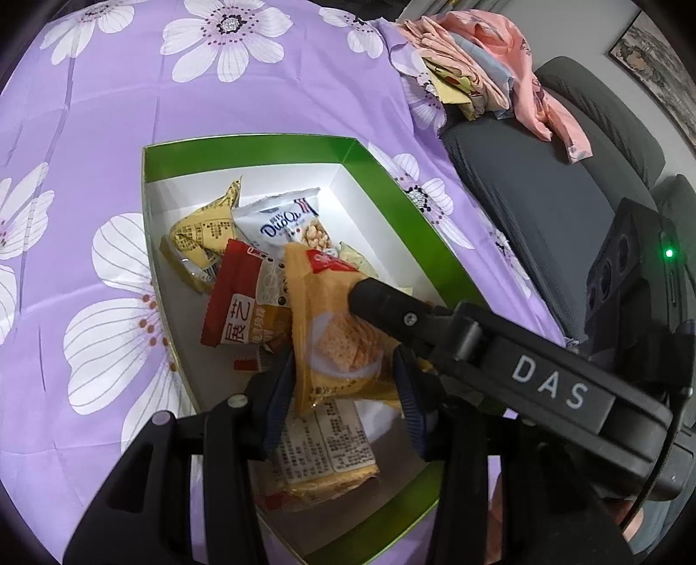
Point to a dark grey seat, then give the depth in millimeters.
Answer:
(522, 196), 519 millimeters

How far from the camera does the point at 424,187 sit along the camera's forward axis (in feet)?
1.462

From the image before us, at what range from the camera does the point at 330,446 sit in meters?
0.120

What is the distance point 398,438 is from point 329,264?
0.460ft

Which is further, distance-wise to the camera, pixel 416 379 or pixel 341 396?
pixel 341 396

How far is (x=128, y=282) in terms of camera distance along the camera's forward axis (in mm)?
145

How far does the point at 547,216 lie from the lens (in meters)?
0.492

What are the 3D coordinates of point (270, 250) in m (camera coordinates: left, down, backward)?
(0.051, -0.022, -0.166)

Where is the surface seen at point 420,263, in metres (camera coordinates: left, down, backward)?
(-0.063, -0.019, -0.228)

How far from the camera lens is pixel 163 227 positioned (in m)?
0.176

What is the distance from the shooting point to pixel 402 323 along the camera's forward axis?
0.313ft

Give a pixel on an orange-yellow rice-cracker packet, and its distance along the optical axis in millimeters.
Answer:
(335, 343), 109 millimeters

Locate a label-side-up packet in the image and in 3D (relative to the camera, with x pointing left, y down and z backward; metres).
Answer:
[322,448], at (0.013, 0.083, -0.117)

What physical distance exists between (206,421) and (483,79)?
72.5 cm

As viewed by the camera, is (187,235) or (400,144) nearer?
(187,235)

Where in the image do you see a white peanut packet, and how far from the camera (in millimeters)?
[283, 226], 170 millimeters

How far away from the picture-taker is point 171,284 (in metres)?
0.158

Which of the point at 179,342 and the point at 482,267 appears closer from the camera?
the point at 179,342

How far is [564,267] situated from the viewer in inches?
18.76

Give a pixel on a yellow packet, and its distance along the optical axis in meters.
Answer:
(205, 235), 0.140 meters

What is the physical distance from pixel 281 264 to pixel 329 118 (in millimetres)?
354

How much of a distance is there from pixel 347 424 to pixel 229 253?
0.116m

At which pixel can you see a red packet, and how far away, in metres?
[235,300], 0.133 metres
